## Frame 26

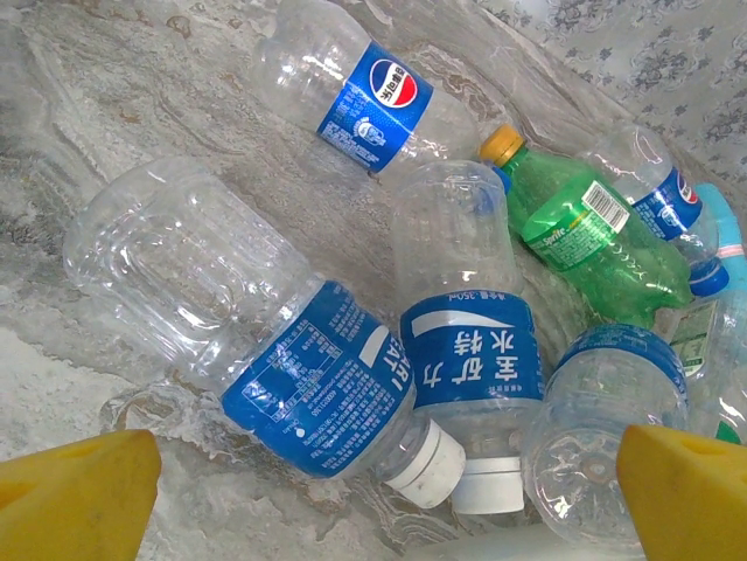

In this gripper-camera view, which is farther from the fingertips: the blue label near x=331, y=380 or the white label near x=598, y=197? the white label
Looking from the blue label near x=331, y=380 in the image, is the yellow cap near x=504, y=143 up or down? up
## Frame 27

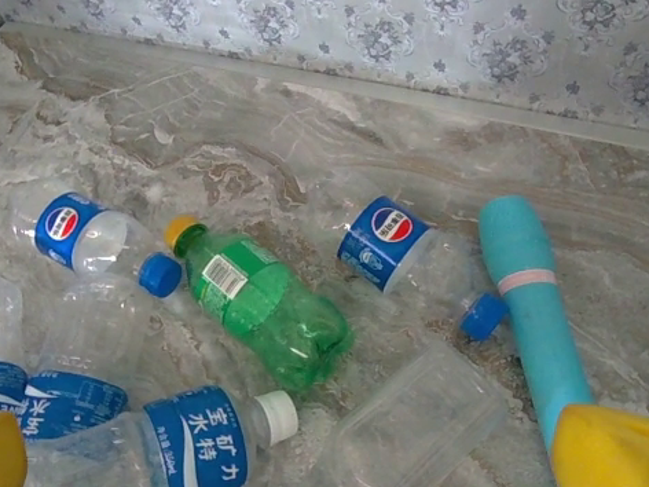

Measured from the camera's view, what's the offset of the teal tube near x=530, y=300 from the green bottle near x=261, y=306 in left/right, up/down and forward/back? right 0.171 m, then up 0.004 m, then back 0.004 m
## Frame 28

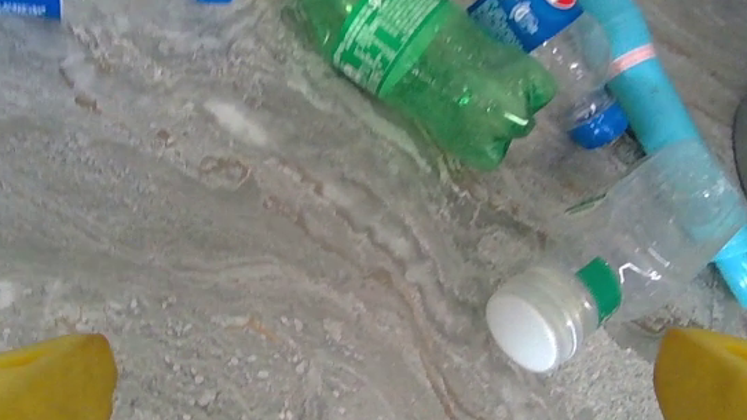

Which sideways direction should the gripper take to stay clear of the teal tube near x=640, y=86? left
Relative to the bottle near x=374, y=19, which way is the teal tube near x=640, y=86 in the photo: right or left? right
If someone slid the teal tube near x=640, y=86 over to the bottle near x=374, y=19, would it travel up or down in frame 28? up
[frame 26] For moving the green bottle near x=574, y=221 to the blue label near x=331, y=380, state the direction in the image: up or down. down
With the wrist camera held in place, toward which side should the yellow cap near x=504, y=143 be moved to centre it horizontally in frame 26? left
